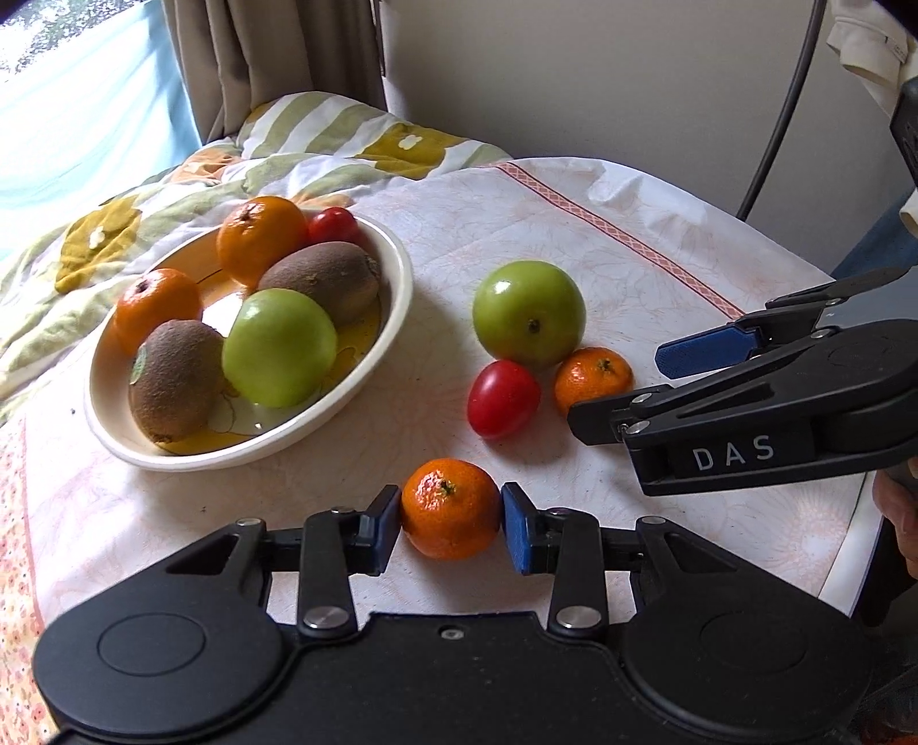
Question: Consider the green sticker near <142, 353>. Is the green apple near <527, 309> to its right or its left in the image?
Answer: right

Question: To get to the green apple near <527, 309>, must the white bowl near <109, 417> move right or left in the picture?
Answer: right

Question: Does the green apple near <527, 309> have a width larger than 0.97 inches? Reply YES or NO.
Answer: YES

